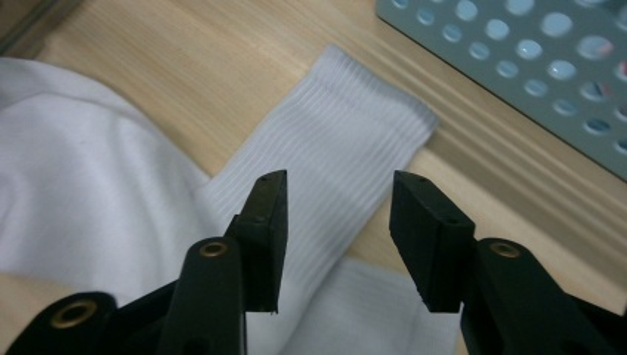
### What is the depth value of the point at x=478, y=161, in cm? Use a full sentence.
Relative to the camera, the point at x=478, y=161 sits at a depth of 16.0 cm.

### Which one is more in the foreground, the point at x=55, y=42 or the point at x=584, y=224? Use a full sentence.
When the point at x=55, y=42 and the point at x=584, y=224 are compared by distance to the camera, the closer is the point at x=584, y=224.

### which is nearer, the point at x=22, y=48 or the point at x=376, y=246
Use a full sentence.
Between the point at x=22, y=48 and the point at x=376, y=246, the one more in the foreground is the point at x=376, y=246.

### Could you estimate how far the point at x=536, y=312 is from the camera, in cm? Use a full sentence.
Relative to the camera, the point at x=536, y=312 sits at a depth of 5.2 cm.

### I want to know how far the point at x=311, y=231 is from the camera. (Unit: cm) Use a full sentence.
The distance from the camera to the point at x=311, y=231 comes out to 15.4 cm.

